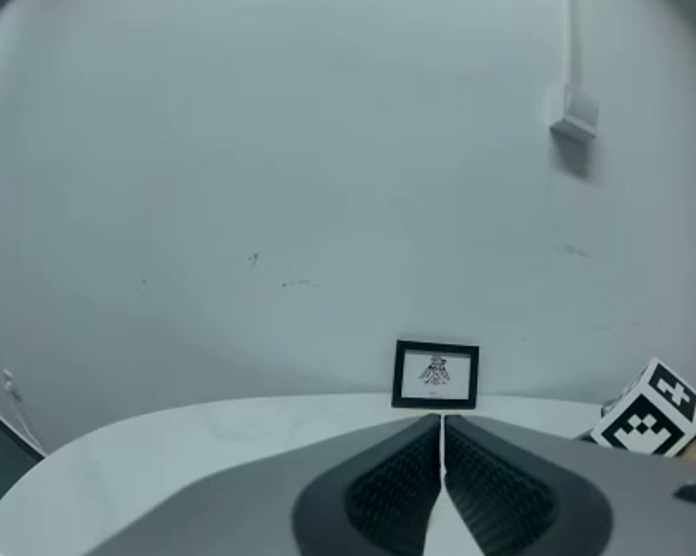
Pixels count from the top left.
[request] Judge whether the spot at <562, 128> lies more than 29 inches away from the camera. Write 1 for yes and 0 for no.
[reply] 0
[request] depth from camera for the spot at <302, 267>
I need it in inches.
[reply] Close to 17.5 inches.
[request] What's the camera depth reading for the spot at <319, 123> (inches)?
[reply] 16.1 inches from the camera.
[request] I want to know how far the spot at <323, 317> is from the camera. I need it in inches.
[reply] Looks like 17.7 inches.
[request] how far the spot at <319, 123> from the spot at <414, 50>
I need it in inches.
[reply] It comes to 8.3 inches.
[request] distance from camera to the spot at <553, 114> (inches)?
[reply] Estimated at 13.0 inches.
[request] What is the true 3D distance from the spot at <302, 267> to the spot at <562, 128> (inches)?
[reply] Estimated: 20.9 inches.
